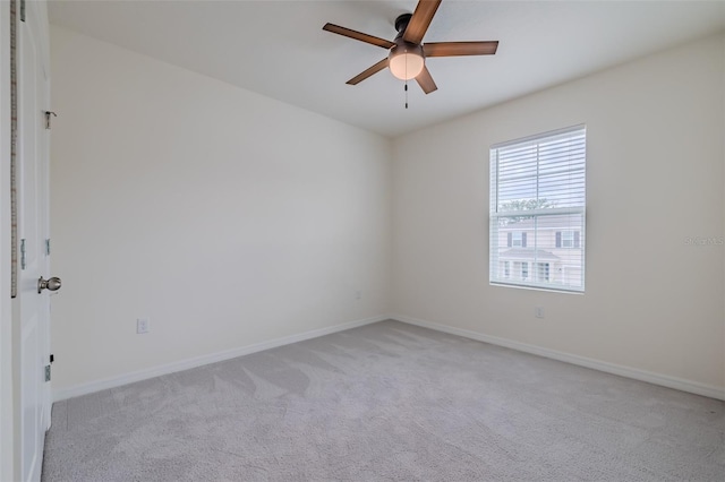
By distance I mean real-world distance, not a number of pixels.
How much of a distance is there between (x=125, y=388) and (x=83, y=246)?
1099 millimetres

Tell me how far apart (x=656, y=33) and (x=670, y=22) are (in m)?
0.12

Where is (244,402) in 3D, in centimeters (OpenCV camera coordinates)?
(-82, 112, 235)

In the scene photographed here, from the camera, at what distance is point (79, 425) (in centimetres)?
204

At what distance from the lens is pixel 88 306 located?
8.16ft

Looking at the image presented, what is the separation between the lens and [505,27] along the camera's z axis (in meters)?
2.34

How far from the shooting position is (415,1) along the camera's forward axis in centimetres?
209

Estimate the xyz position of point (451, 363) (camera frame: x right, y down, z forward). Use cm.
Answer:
(81, 112, 310)

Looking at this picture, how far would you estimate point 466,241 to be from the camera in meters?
3.95

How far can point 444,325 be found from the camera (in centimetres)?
415

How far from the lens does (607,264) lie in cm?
293

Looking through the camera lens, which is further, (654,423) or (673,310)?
(673,310)

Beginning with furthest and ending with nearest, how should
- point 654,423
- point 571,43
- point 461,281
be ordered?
point 461,281, point 571,43, point 654,423

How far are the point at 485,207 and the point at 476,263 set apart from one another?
63cm

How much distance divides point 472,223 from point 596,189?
1.23 metres

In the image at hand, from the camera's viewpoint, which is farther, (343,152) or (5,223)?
(343,152)

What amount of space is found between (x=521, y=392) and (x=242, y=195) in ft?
9.63

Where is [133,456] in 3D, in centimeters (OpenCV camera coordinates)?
(-120, 112, 177)

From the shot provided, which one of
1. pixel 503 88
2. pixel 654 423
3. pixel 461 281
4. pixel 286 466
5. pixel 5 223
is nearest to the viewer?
pixel 5 223

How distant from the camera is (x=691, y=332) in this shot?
2.55 metres

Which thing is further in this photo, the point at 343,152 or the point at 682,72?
the point at 343,152

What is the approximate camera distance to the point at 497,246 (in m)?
3.73

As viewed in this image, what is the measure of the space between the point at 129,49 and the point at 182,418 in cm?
275
